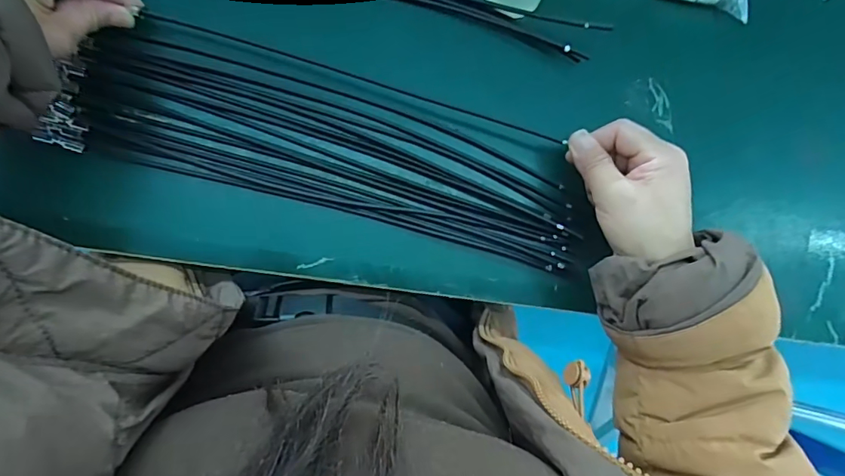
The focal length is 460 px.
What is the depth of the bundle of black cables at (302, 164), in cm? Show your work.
Endpoints: (60, 75), (572, 205)
Real size ≈ 40.1 cm
Size in the image = √((572 - 60)² + (205 - 75)²) = 528 px
Distance from the camera = focal length · real size / size in the image = 460 · 40.1 / 528 = 34.9 cm
